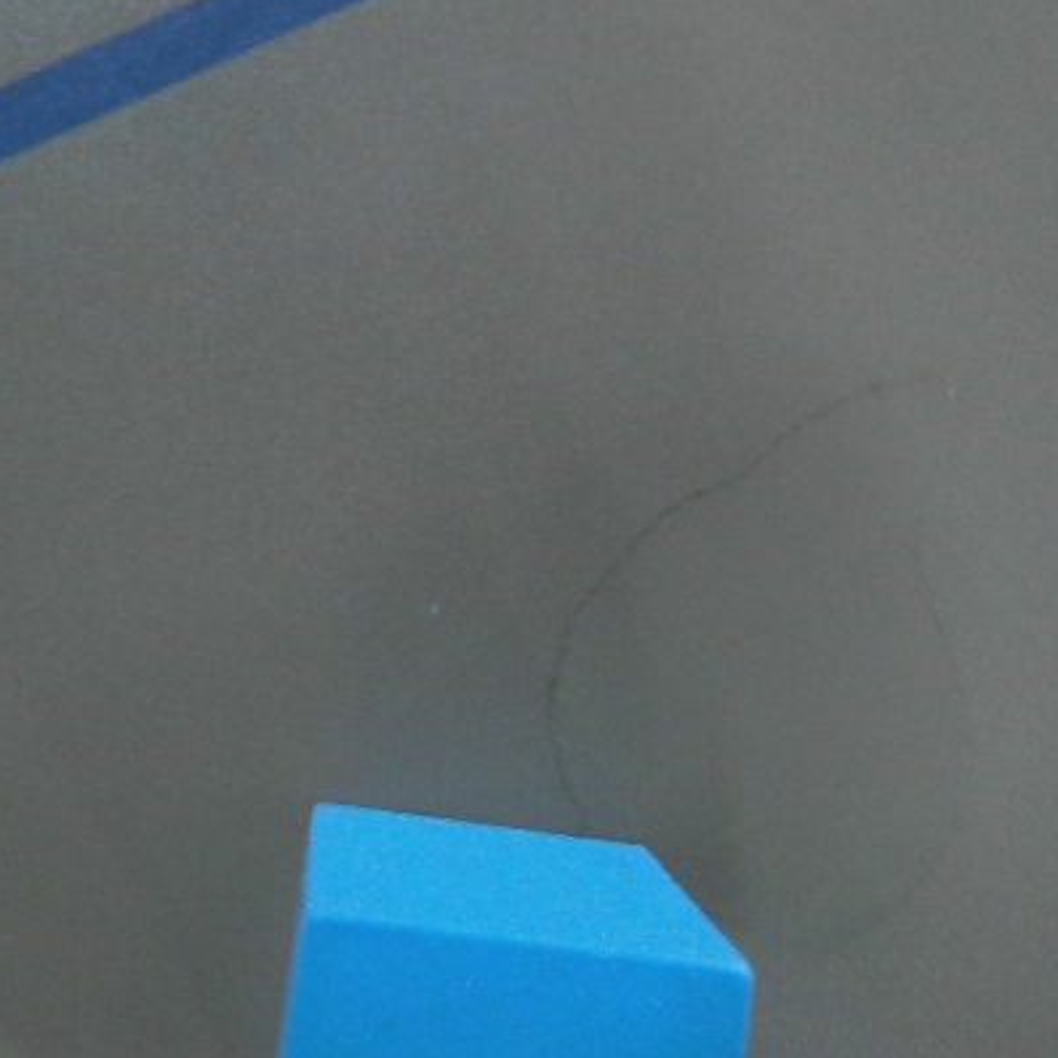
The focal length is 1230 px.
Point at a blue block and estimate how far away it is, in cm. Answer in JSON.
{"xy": [505, 987], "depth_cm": 12.6}
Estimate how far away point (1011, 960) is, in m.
0.192
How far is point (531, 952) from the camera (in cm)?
12.7
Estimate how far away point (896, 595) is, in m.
0.192
